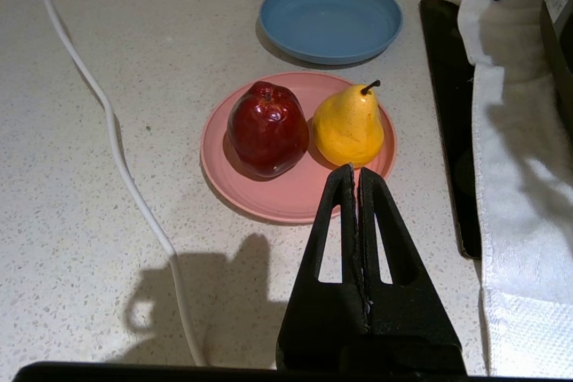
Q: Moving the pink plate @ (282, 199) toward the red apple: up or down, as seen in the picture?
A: up
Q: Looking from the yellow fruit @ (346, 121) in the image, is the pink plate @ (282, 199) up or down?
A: down
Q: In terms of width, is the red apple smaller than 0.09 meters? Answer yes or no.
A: yes
